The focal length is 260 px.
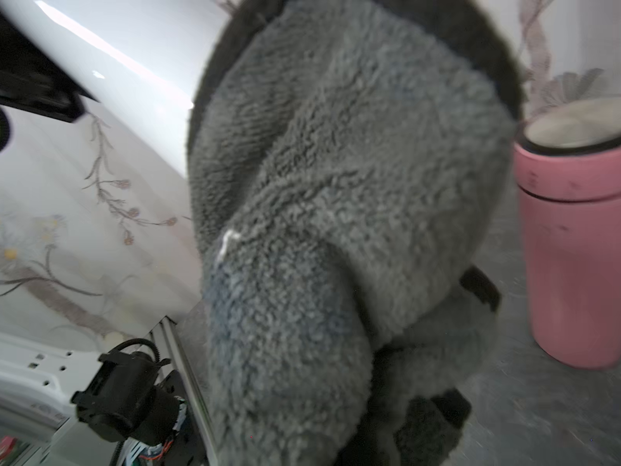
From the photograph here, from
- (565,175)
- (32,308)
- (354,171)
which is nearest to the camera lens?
(354,171)

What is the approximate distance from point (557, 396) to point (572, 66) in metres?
0.479

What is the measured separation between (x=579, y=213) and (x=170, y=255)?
0.751 m

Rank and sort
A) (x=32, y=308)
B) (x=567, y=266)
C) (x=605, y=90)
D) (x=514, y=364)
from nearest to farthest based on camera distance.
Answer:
(x=567, y=266) → (x=514, y=364) → (x=605, y=90) → (x=32, y=308)

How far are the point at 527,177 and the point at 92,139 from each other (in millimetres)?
744

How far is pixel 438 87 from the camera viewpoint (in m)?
0.046

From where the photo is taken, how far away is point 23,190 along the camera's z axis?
513 mm

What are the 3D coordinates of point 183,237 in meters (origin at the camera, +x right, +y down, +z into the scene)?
(-0.340, 0.010, 0.696)

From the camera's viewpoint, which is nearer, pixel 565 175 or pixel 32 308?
pixel 565 175

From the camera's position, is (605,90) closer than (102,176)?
Yes

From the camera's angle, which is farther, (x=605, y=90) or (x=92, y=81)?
(x=605, y=90)

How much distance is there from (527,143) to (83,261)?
0.784 meters

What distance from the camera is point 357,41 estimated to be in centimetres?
4.9

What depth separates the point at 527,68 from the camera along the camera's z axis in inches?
18.42

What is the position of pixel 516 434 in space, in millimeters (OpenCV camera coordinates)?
(185, 169, 241)

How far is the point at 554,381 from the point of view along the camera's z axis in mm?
253

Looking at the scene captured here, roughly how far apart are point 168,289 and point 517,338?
2.390 feet

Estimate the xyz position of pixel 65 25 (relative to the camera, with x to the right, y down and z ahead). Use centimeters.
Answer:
(-10.5, -8.3, 10.9)

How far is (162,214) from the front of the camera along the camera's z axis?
0.658m

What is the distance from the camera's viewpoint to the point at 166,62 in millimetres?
98

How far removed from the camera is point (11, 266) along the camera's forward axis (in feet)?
1.712

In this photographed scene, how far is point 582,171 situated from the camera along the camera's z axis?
142 millimetres

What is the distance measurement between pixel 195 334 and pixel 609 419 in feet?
2.081
